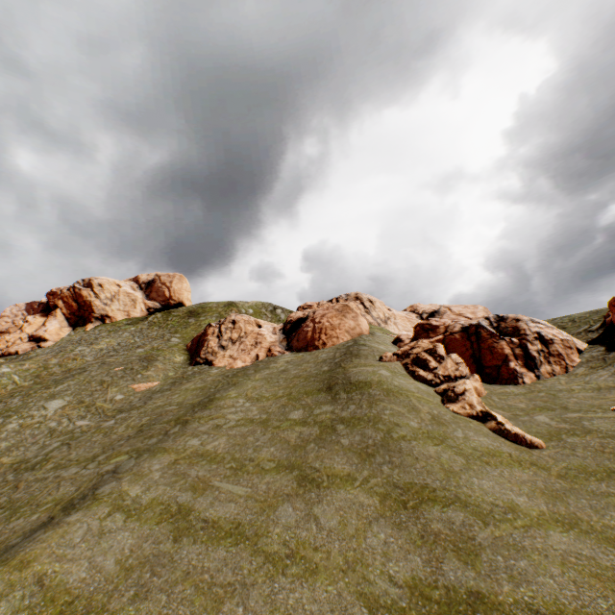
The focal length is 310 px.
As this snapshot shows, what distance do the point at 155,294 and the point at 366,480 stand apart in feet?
219

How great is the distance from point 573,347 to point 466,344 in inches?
299

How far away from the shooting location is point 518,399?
19.0 m

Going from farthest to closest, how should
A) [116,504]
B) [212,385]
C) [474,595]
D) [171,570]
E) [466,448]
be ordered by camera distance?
[212,385]
[466,448]
[116,504]
[171,570]
[474,595]

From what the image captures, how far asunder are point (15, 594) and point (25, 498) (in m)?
8.43

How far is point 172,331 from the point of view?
5172 centimetres

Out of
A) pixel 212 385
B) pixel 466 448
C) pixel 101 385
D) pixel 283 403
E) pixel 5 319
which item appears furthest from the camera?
pixel 5 319

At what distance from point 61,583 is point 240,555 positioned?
4839 mm

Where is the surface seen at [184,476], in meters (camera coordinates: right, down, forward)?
(-5.12, 6.99, 12.75)

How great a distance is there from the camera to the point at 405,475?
11.5 metres

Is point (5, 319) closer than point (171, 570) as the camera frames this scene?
No

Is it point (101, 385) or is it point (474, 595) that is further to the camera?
point (101, 385)

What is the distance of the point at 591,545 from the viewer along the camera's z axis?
27.0ft

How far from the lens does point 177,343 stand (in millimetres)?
44250

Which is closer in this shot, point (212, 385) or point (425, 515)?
point (425, 515)

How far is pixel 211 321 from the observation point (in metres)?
54.9

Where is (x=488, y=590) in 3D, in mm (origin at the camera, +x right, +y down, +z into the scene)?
(4331, 6766, 7352)

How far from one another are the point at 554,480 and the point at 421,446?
454 cm

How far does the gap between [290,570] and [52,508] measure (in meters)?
10.8

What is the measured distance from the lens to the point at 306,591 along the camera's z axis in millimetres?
7770

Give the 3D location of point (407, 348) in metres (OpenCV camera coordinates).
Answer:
(7.70, 3.13, 23.59)

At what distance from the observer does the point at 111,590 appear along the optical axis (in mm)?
8172

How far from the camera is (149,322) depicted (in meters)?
56.1
